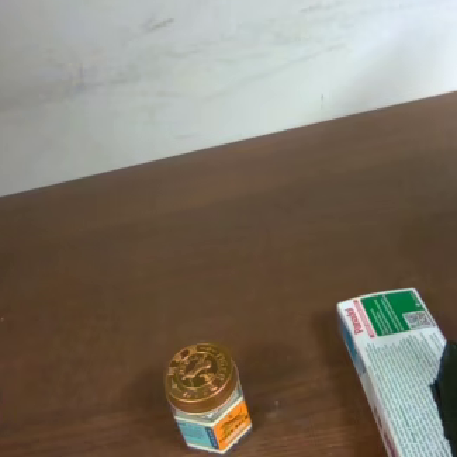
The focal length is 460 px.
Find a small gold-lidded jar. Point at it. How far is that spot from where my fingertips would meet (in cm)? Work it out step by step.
Where the fingertips would meet: pixel (216, 367), depth ~ 9.5 cm
Small gold-lidded jar: pixel (206, 395), depth ~ 23.3 cm
Forward = object depth - fingertip depth = 23.3 - 9.5 = 13.8 cm
Right of the fingertips ~ -0.7 cm
Down from the fingertips ~ 6.3 cm
Distance = sqrt(forward**2 + right**2 + down**2) = sqrt(13.8**2 + (-0.7)**2 + 6.3**2) = 15.2 cm
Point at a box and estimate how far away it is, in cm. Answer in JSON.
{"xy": [390, 329], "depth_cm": 26.7}
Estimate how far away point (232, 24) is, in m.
0.561
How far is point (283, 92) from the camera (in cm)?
60.7
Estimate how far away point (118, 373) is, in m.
0.324
